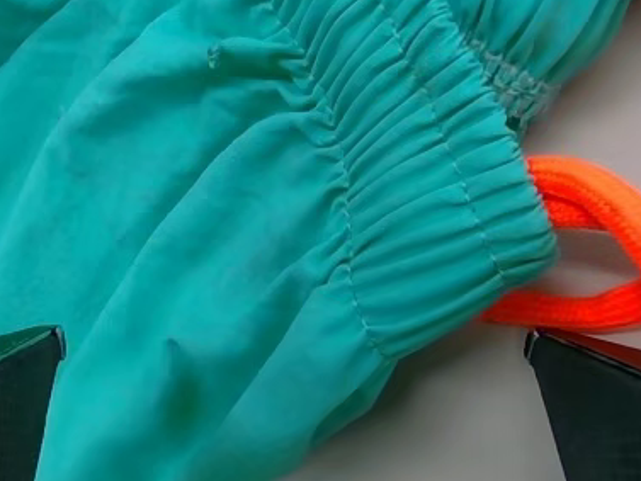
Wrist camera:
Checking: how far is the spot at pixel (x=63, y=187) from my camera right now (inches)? 6.3
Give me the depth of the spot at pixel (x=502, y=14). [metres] 0.094
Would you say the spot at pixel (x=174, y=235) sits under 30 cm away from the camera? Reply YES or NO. YES
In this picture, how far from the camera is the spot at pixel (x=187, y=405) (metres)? 0.130
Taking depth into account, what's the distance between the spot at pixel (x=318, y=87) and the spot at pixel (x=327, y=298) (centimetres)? 3.5
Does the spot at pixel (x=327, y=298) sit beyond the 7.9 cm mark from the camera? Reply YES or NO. YES
